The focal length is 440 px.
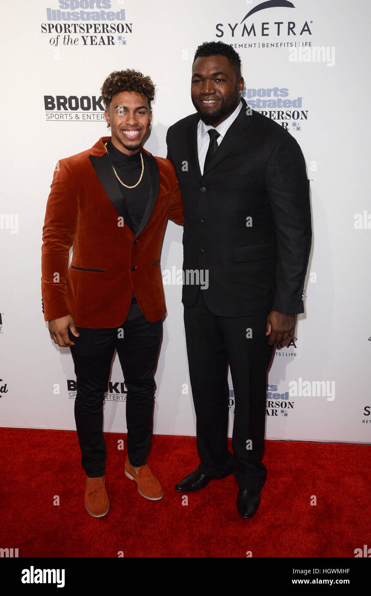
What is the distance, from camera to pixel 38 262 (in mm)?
2787

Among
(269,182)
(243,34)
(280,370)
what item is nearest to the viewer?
(269,182)

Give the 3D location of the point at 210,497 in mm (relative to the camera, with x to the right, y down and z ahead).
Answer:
(139, 1102, 2420)

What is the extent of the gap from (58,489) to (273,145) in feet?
7.07

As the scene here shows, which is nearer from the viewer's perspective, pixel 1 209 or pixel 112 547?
pixel 112 547

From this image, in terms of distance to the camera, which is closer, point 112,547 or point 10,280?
point 112,547

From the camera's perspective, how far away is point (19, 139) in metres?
2.62

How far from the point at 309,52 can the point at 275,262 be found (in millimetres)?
1186

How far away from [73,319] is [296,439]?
1765 millimetres

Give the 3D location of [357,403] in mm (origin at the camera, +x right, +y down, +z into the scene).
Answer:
(1131, 693, 2867)

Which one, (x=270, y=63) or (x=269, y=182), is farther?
(x=270, y=63)

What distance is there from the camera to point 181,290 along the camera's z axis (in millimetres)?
2758

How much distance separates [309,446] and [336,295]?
3.38 ft

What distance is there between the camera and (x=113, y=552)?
206 cm

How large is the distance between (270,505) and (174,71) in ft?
7.98

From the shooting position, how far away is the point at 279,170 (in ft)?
6.40

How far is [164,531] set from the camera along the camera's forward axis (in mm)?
2176

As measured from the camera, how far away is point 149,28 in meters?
2.39

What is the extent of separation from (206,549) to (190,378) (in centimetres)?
83

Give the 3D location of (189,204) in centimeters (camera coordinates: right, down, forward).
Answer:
(2, -46, 215)

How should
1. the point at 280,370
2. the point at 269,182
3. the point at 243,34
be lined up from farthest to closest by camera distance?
the point at 280,370 > the point at 243,34 > the point at 269,182

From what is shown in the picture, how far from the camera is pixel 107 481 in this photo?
2.54m

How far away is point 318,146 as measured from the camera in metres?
2.47
